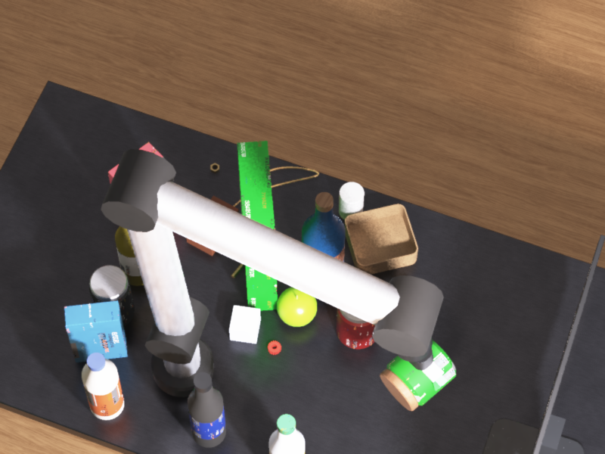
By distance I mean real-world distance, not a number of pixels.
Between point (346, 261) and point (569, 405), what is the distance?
483 mm

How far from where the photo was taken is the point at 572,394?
317.0 centimetres

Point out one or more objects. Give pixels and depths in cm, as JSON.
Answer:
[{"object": "box", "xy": [95, 330], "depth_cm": 308.7}]

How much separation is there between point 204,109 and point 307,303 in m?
1.312

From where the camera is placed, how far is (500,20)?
14.831 ft

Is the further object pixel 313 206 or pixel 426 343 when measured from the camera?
pixel 313 206

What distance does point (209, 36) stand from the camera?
449.7 cm

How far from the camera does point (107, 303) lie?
3076mm

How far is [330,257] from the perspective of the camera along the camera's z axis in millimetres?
2636

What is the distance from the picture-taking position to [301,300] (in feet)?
10.441

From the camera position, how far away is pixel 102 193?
11.016ft

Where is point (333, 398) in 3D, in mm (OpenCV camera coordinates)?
(56, 304, 3166)

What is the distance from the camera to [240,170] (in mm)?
3049

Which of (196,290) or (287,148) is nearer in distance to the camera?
(196,290)

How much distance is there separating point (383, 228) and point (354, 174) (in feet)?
3.286

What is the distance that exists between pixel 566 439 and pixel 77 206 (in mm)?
998

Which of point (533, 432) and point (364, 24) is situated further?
point (364, 24)

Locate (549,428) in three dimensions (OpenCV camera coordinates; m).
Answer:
(0.393, 0.321, 2.841)
